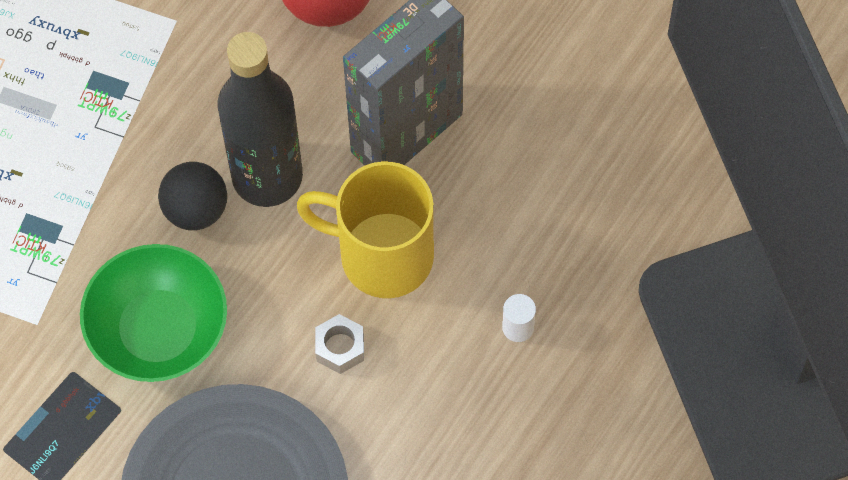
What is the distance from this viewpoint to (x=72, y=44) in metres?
2.168

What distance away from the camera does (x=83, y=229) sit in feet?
6.900

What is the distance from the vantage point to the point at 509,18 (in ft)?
7.135

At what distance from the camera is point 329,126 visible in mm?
2137

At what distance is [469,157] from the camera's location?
6.972 feet

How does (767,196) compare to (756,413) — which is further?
(756,413)

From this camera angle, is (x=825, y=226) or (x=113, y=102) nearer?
(x=825, y=226)

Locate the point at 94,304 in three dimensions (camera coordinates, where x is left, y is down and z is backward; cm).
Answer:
(26.7, 5.2, -205.3)

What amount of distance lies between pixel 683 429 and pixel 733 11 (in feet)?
1.239

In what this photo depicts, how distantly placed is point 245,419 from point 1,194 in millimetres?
291

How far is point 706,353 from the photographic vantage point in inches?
80.57

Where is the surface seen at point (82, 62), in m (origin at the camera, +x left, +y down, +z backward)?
(0.291, -0.151, -2.162)

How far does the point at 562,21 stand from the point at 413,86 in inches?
8.76

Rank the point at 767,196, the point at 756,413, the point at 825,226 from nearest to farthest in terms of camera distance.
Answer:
the point at 825,226
the point at 767,196
the point at 756,413

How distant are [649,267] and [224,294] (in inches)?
13.69

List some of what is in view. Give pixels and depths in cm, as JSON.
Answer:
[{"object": "ball", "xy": [192, 196], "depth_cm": 205.5}, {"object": "box", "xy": [405, 82], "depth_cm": 198.3}]

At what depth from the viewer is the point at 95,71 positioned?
7.081 feet

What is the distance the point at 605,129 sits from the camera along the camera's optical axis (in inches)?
84.02
